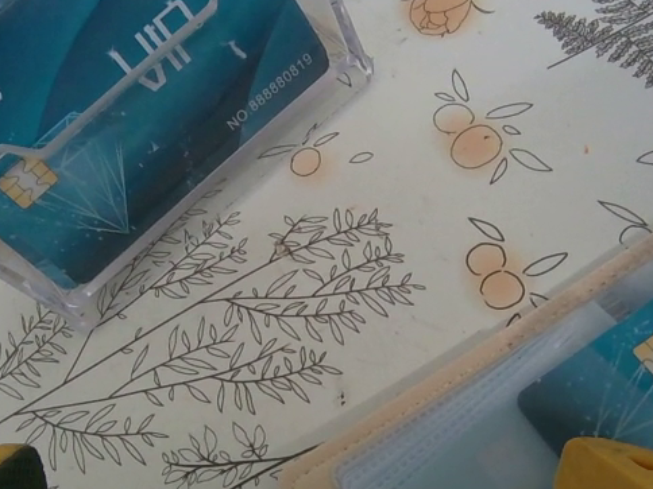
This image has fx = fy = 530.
point (x=579, y=11) camera depth - 15 cm
distance from camera to point (x=282, y=115) - 14 cm
Euclidean point (x=223, y=104)–the card stand at (x=104, y=123) - 3 cm
